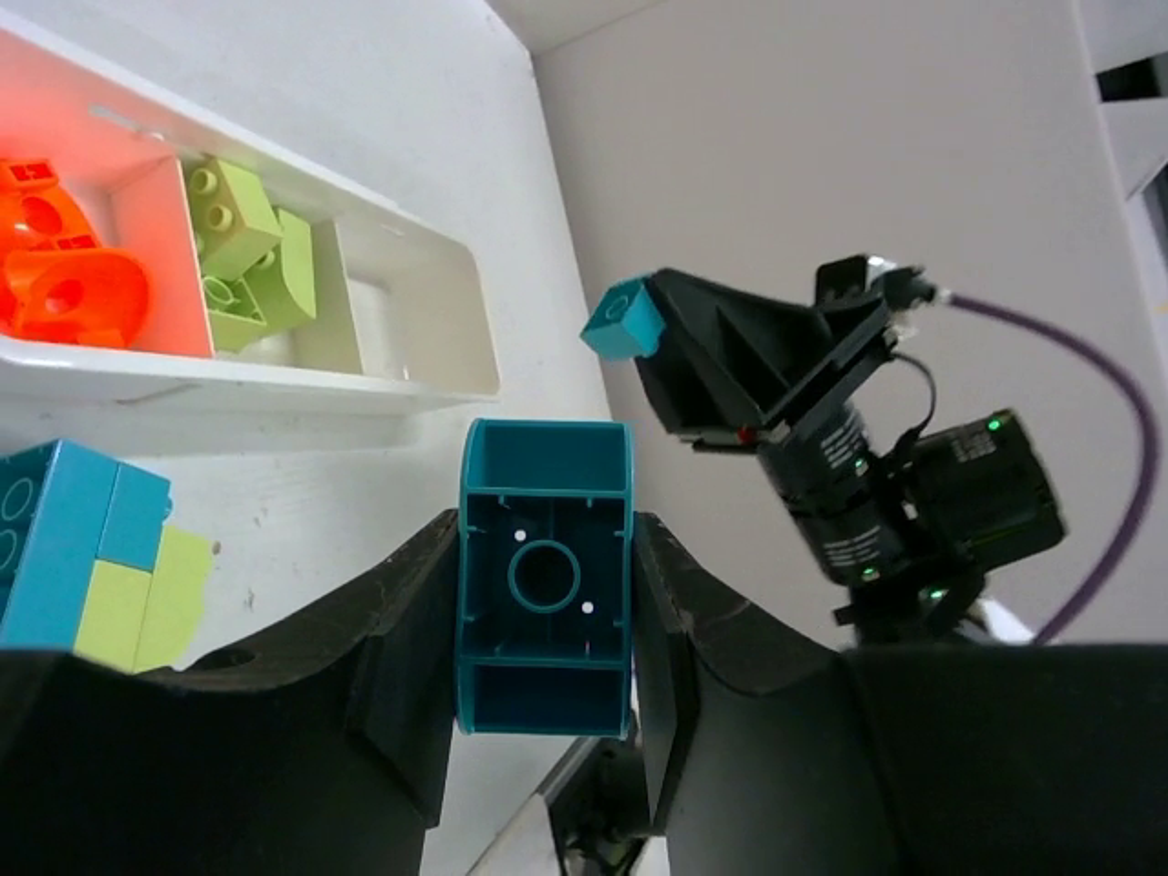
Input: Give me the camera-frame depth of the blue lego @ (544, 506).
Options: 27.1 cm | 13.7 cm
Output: 13.7 cm
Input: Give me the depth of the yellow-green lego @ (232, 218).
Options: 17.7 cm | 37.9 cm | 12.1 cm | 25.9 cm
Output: 25.9 cm
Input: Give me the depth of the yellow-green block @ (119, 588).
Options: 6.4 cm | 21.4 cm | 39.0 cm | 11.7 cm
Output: 21.4 cm
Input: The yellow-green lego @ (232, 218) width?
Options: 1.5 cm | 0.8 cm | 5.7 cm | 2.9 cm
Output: 2.9 cm
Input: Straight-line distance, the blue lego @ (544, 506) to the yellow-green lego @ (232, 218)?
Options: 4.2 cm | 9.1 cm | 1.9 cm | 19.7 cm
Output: 19.7 cm
